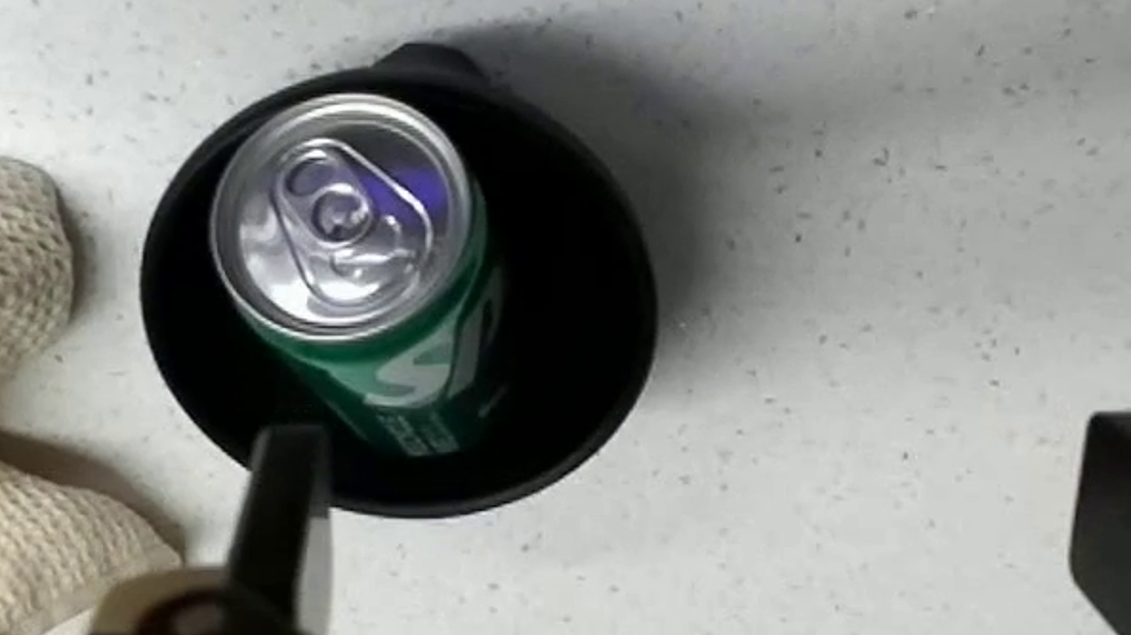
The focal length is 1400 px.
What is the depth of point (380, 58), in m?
0.35
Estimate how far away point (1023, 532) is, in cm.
43.0
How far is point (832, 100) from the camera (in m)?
0.35
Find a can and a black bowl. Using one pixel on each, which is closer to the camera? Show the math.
Can: at (348, 216), depth ≈ 28.6 cm
Black bowl: at (576, 327), depth ≈ 35.2 cm
Compare the depths: 28.6 < 35.2
Closer: can
